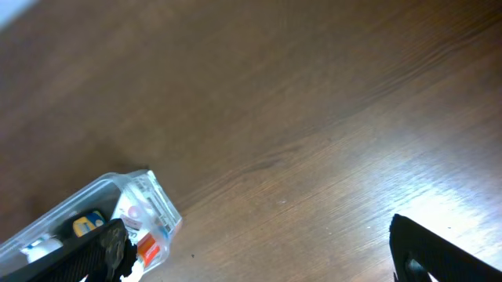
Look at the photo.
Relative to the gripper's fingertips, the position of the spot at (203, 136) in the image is higher.
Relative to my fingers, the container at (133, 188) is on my left.
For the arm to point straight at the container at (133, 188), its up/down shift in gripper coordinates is 0.119 meters down.
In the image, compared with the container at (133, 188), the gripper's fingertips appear lower.
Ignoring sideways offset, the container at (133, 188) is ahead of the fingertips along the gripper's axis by 0.195 meters.
